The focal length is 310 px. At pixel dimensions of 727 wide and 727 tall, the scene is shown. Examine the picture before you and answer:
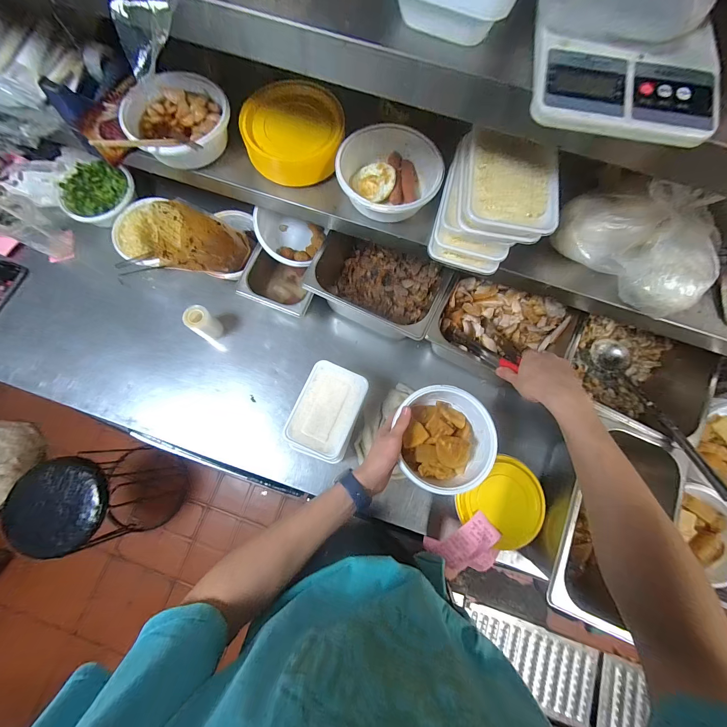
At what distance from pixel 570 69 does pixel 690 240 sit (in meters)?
0.34

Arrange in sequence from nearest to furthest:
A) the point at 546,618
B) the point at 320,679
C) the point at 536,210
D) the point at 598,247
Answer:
the point at 320,679 → the point at 536,210 → the point at 598,247 → the point at 546,618

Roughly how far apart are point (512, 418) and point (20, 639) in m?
1.91

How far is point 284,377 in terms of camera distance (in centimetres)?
72.0

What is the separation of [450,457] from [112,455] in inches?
57.68

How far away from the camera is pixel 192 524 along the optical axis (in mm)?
1352

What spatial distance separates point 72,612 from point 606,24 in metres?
2.10

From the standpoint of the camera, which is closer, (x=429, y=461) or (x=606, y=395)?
(x=429, y=461)

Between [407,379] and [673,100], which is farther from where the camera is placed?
[407,379]

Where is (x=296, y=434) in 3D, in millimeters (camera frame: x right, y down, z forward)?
(-124, 131, 579)

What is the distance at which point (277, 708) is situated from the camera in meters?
0.22

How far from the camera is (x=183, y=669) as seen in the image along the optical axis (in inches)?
10.37

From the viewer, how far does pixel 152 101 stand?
1.844ft

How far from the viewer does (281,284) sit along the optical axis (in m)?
0.76

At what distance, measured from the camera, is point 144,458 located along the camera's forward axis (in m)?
1.44

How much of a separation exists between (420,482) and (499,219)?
0.40 m

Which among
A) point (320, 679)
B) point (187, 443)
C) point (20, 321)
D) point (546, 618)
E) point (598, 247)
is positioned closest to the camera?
point (320, 679)

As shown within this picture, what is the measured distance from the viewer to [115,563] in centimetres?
131.4

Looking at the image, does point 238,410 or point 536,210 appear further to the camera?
point 238,410

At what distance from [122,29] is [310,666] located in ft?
2.10

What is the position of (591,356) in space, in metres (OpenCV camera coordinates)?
(0.532, -0.017, 0.727)

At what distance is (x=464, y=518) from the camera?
593mm

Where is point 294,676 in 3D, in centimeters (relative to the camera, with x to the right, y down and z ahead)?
(-5.5, 24.9, 24.8)
